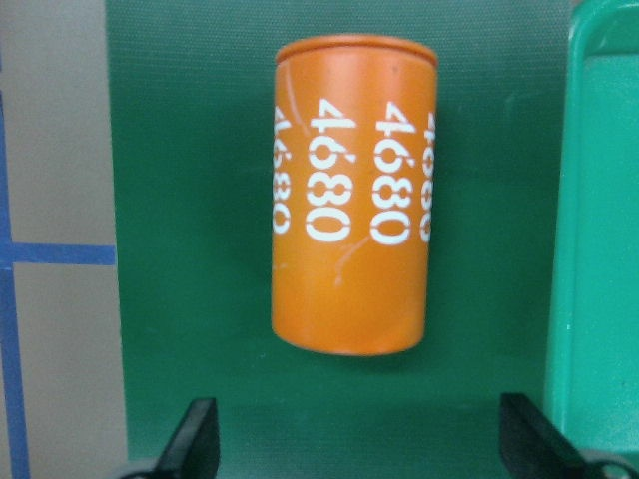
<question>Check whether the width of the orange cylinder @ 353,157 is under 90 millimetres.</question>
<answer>yes</answer>
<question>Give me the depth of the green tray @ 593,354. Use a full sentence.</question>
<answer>The z-distance from the camera to the green tray @ 593,354 is 231 millimetres.</answer>
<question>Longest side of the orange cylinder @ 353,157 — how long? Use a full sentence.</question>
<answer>At full length, the orange cylinder @ 353,157 measures close to 83 millimetres.</answer>
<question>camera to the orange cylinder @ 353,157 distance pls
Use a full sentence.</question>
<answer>The depth of the orange cylinder @ 353,157 is 122 millimetres.</answer>
